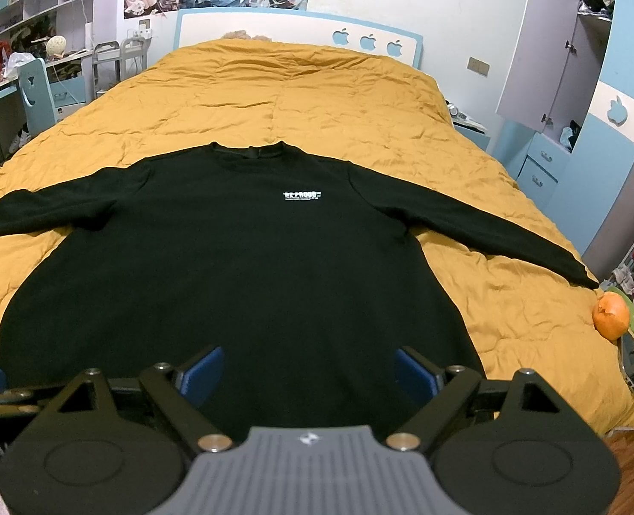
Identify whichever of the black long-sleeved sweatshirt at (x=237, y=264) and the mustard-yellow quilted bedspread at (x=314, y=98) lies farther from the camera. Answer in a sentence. Between the black long-sleeved sweatshirt at (x=237, y=264) and the mustard-yellow quilted bedspread at (x=314, y=98), the one lying at greater depth is the mustard-yellow quilted bedspread.
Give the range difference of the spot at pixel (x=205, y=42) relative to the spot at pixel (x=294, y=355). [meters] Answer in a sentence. How much farther the spot at pixel (x=205, y=42) is than the spot at pixel (x=294, y=355) from the camera: 1.22 meters.
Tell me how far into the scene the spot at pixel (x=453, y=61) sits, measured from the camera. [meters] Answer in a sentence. The distance from the camera to the spot at pixel (x=453, y=61) is 1.76 meters.
